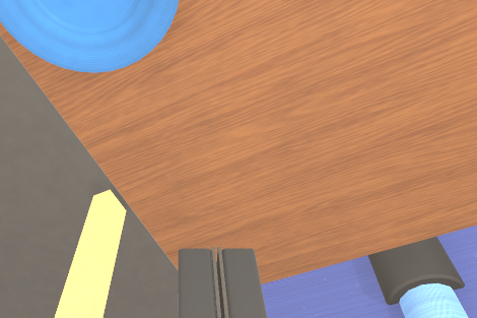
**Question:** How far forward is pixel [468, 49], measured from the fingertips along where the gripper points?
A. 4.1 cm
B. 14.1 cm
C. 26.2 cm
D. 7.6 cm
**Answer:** C.

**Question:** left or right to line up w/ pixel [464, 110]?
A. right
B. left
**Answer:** A.

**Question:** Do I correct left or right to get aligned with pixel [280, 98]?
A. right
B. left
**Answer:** A.

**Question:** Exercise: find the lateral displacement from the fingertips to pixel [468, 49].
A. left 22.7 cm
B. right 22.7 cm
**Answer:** B.

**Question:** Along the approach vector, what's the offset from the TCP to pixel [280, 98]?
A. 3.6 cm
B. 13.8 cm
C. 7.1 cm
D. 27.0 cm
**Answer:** D.

